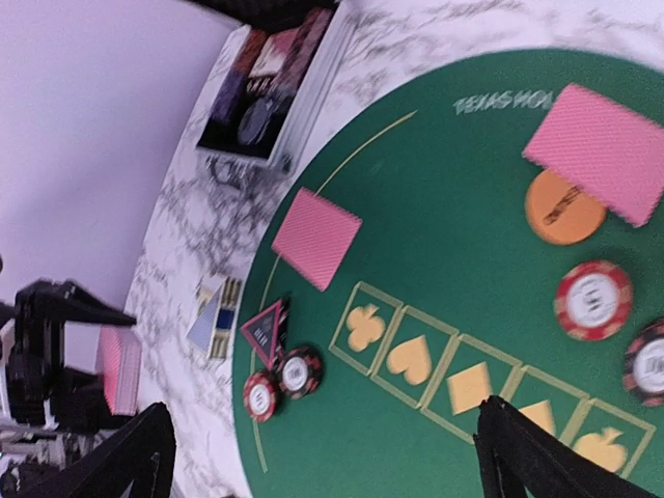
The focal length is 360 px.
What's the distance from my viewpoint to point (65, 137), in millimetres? About 516 mm
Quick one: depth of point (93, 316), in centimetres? About 23.7 cm
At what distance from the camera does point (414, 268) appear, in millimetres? About 240 mm
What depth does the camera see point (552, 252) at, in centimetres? About 17.8 cm
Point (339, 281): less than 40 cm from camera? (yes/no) Yes
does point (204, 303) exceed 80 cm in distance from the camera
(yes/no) No
